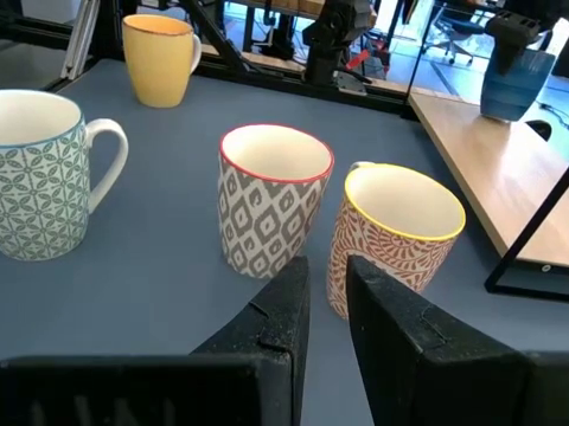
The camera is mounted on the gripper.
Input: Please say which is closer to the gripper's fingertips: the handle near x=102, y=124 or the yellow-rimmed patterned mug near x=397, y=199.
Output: The yellow-rimmed patterned mug.
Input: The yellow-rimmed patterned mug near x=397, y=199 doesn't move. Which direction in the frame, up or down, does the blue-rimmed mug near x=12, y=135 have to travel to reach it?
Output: Down.
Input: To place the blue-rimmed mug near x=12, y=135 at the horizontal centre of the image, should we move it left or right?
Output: Right.
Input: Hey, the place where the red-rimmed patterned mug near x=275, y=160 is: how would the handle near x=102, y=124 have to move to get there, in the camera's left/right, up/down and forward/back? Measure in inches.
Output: Right 4.8 inches / down 0.9 inches / forward 1.1 inches.
